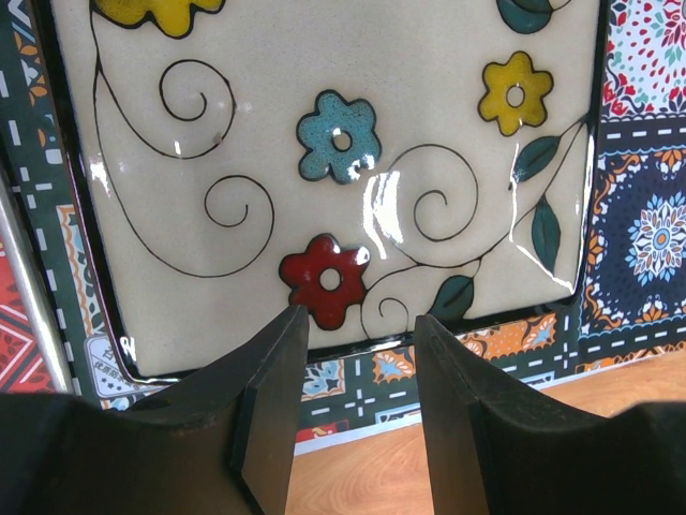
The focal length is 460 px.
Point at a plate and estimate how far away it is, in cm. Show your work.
Position in the image: (328, 152)
Opposite edges: (75, 189), (588, 189)
Span in pixels = 588 - 75 = 513 px
Actual span ≈ 21.5 cm
Distance = focal length · actual span / span in pixels = 460 · 21.5 / 513 = 19.3 cm
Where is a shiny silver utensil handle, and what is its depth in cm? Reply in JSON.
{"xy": [19, 252], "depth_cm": 16.7}
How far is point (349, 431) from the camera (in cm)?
22.9
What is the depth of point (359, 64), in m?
0.180
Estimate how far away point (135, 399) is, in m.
0.197
